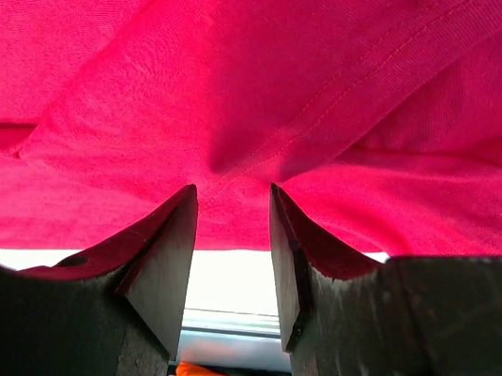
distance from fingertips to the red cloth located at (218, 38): 2.7 in
